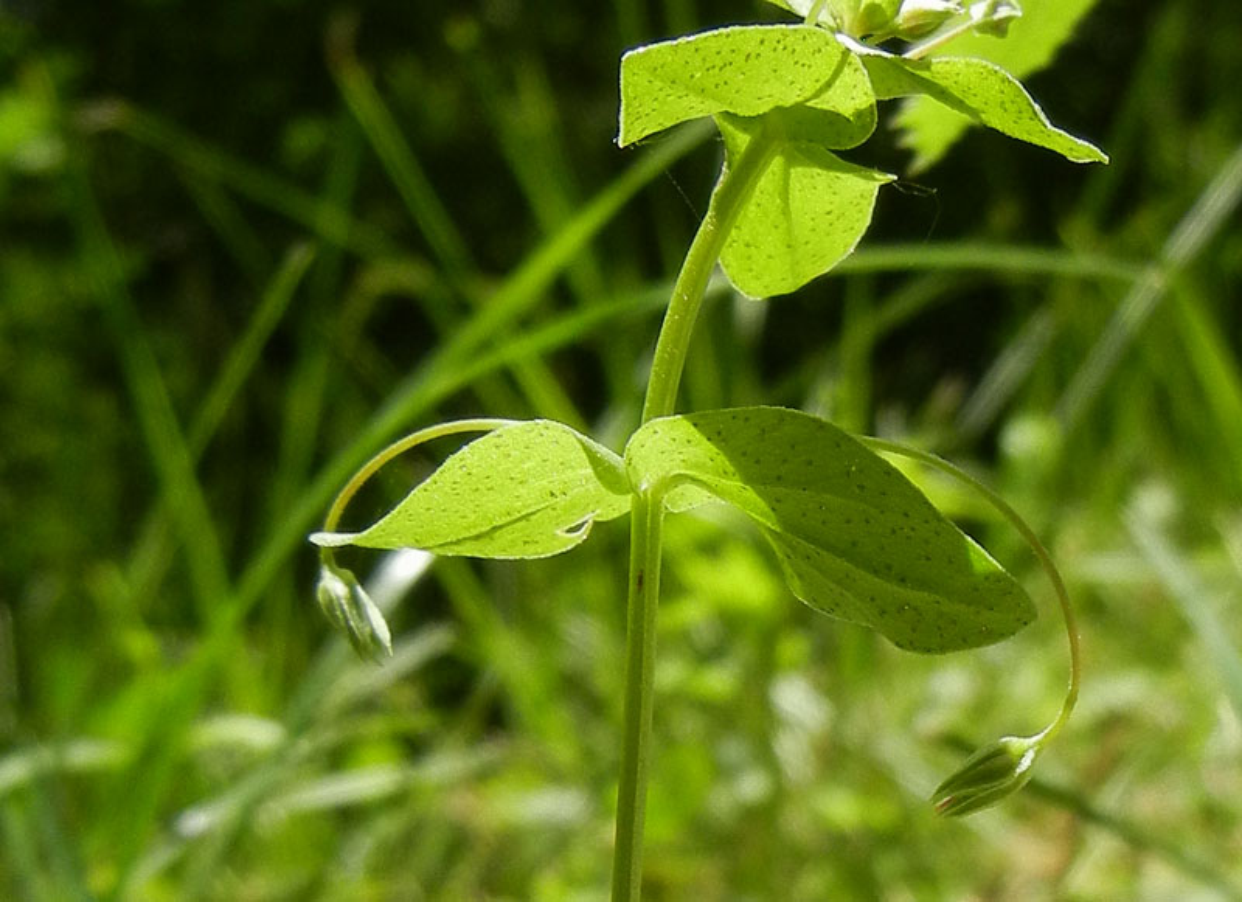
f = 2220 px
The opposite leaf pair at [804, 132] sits 0.092 meters from the camera.
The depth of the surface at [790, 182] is 0.098 meters.
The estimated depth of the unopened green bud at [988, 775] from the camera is 0.093 meters.
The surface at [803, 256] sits 0.099 meters from the camera.
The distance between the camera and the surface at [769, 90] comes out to 0.089 meters.
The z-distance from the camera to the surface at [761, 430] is 0.089 meters.
